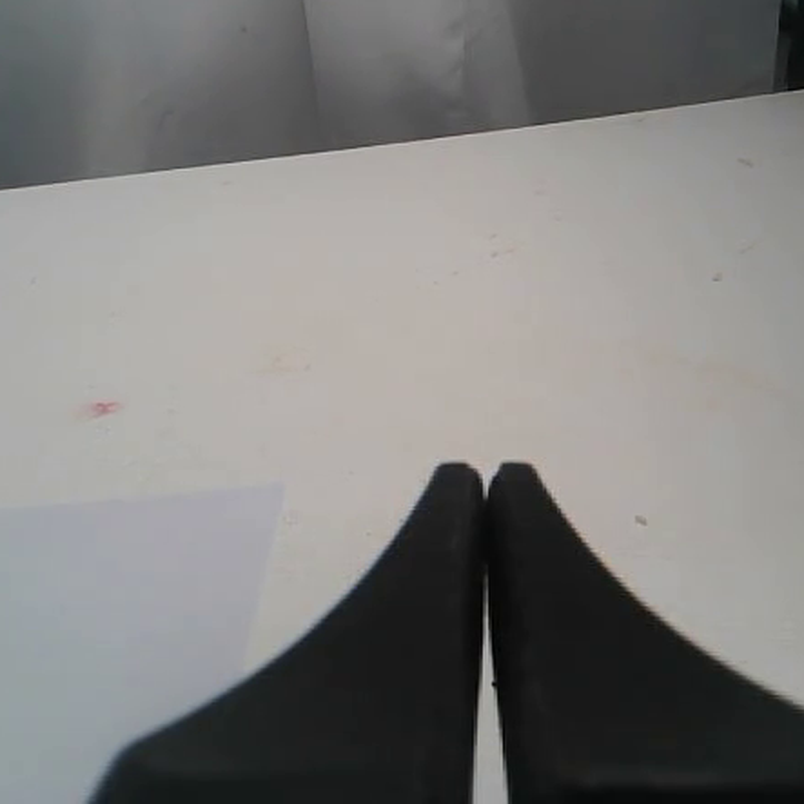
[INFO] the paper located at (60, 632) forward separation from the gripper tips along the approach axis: 17.2 centimeters
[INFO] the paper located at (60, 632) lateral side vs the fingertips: Left
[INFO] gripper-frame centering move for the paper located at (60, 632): Left 15.0 centimeters / down 14.6 centimeters
